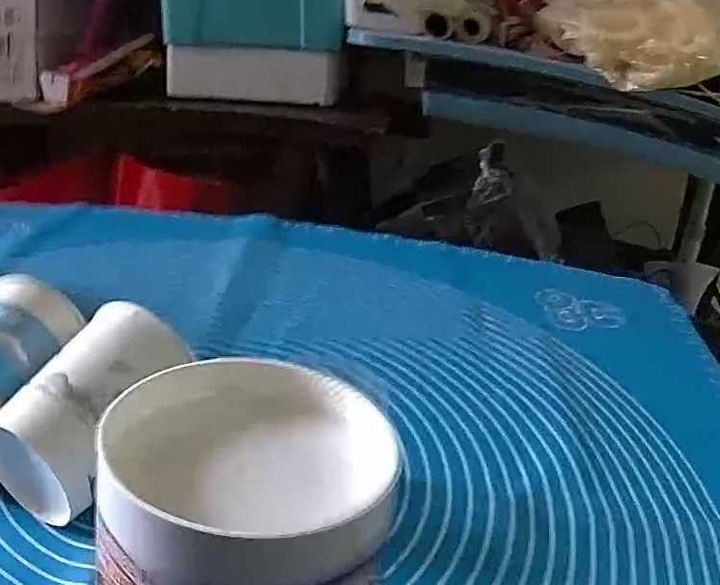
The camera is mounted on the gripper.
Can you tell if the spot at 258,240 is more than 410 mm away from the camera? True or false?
true
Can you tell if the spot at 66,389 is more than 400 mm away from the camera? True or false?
false
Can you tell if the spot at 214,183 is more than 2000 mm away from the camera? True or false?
false
